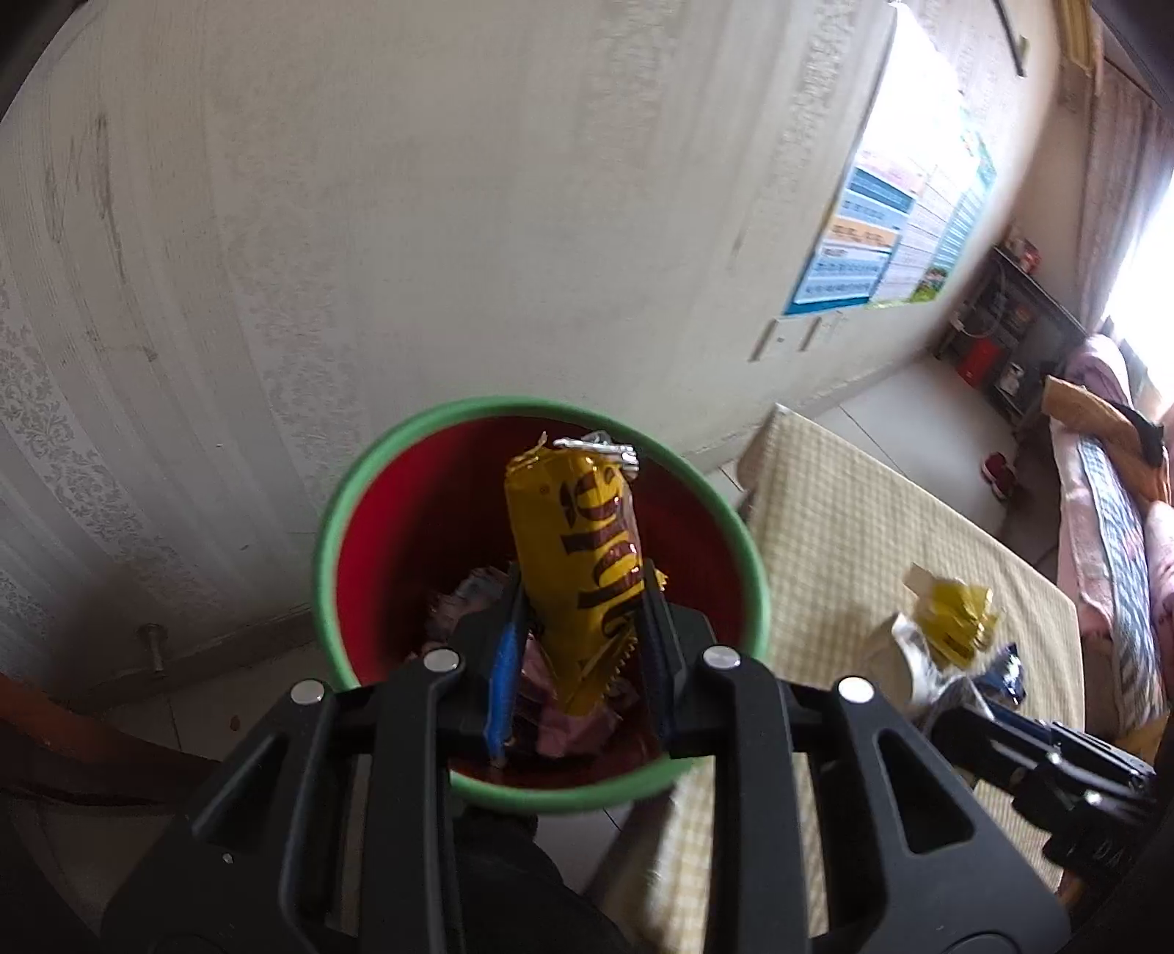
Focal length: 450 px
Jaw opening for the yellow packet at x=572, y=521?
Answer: approximately 1.1 inches
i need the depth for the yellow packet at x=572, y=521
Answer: approximately 3.8 inches
